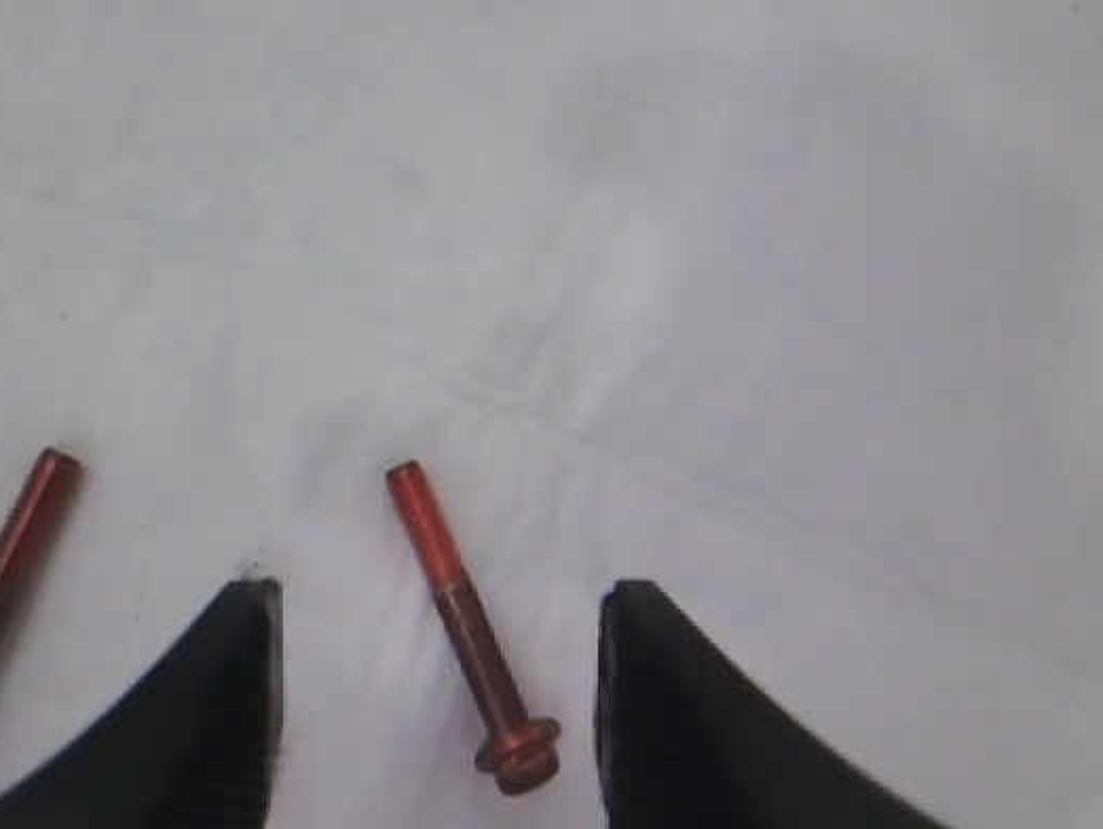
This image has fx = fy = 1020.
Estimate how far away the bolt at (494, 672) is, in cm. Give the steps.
Real size ≈ 6.5 cm
Opposite edges: (441, 505), (531, 789)
Size in pixels = sqrt((531 - 441)^2 + (789 - 505)^2) = 298 px
Depth = focal length * real size / size in pixels = 1020 * 6.5 / 298 = 22.2 cm
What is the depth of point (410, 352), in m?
0.245
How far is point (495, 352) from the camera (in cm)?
24.9
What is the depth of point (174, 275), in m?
0.235
